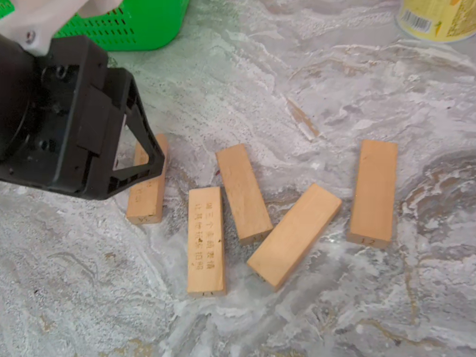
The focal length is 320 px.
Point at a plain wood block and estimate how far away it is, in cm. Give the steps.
Location: (295, 234)
Endpoints: (261, 277), (330, 193)
Size in pixels = √((330 - 261)² + (277 - 193)²) = 109 px
Actual size ≈ 7.5 cm
Distance = focal length · actual size / size in pixels = 320 · 7.5 / 109 = 22.0 cm
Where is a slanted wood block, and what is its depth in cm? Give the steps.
Location: (377, 169)
Endpoints: (367, 245), (383, 141)
Size in pixels = √((383 - 367)² + (245 - 141)²) = 105 px
Actual size ≈ 7.6 cm
Distance = focal length · actual size / size in pixels = 320 · 7.6 / 105 = 23.2 cm
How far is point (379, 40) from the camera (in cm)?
30.4
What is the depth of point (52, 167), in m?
0.14
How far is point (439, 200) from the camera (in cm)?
22.4
